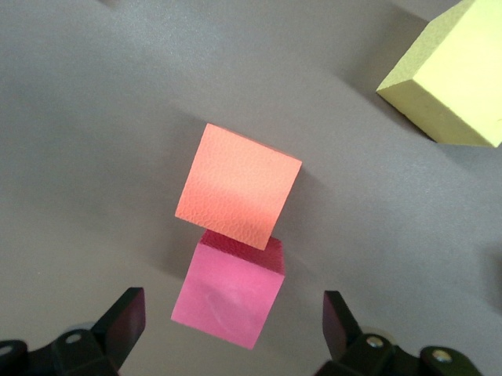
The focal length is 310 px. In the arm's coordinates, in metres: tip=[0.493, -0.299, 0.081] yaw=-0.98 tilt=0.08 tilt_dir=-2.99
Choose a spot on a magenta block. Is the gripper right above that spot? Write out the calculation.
Magenta block: at (234, 278)
Spot straight below the gripper: (239, 280)
Offset right in the image ≈ -0.003 m
Offset up in the image ≈ 0.001 m
Image right, in the arm's axes = (cos(yaw), sin(yaw)) = (cos(-0.98), sin(-0.98)) = (0.557, -0.830)
Image up, in the arm's axes = (-sin(yaw), cos(yaw)) = (0.830, 0.557)
Move = offset right × image right + offset up × image up = -0.003 × (0.557, -0.830) + 0.001 × (0.830, 0.557) = (-0.001, 0.003) m
Target = tip + move = (0.493, -0.299) + (-0.001, 0.003) = (0.492, -0.296) m
Length of the move = √((-0.001)² + 0.003²) = 0.003 m
Lined up (within 0.02 m)? 0.003 < 0.02, so yes
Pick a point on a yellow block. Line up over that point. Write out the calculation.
Yellow block: at (445, 84)
Spot straight below the gripper: (239, 280)
Offset right in the image ≈ 0.118 m
Offset up in the image ≈ 0.117 m
Image right, in the arm's axes = (cos(yaw), sin(yaw)) = (cos(-0.98), sin(-0.98)) = (0.557, -0.830)
Image up, in the arm's axes = (-sin(yaw), cos(yaw)) = (0.830, 0.557)
Move = offset right × image right + offset up × image up = 0.118 × (0.557, -0.830) + 0.117 × (0.830, 0.557) = (0.163, -0.033) m
Target = tip + move = (0.493, -0.299) + (0.163, -0.033) = (0.656, -0.332) m
Length of the move = √(0.163² + (-0.033)²) = 0.166 m
Lined up already (within 0.02 m)? 0.166 ≥ 0.02, so no
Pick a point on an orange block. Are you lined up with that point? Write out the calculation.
Orange block: at (239, 182)
Spot straight below the gripper: (239, 280)
Offset right in the image ≈ 0.003 m
Offset up in the image ≈ 0.063 m
Image right, in the arm's axes = (cos(yaw), sin(yaw)) = (cos(-0.98), sin(-0.98)) = (0.557, -0.830)
Image up, in the arm's axes = (-sin(yaw), cos(yaw)) = (0.830, 0.557)
Move = offset right × image right + offset up × image up = 0.003 × (0.557, -0.830) + 0.063 × (0.830, 0.557) = (0.054, 0.033) m
Target = tip + move = (0.493, -0.299) + (0.054, 0.033) = (0.547, -0.266) m
Length of the move = √(0.054² + 0.033²) = 0.063 m
Lined up (within 0.02 m)? 0.063 ≥ 0.02, so no
